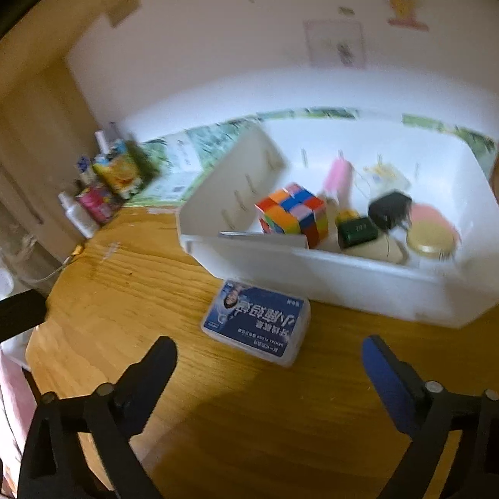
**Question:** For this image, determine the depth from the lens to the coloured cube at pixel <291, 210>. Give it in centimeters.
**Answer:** 22.9

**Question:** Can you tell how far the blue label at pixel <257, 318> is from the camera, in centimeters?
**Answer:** 19.7

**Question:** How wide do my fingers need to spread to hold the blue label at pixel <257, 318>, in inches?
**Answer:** 2.0

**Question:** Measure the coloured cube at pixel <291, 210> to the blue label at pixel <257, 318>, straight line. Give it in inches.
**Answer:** 4.3

